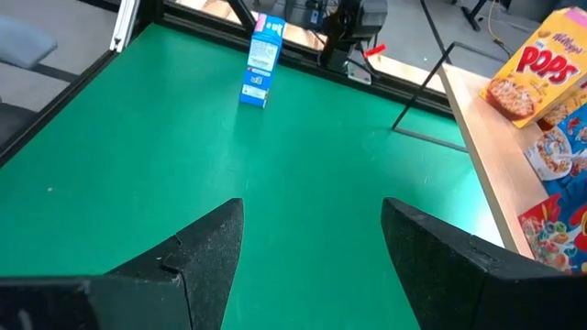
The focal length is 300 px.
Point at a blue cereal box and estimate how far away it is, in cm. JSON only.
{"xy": [270, 27], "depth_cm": 42.0}
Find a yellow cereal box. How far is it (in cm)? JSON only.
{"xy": [541, 76], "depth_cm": 34.9}
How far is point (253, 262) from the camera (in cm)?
33.3
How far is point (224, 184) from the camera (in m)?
0.39
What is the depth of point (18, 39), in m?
0.52
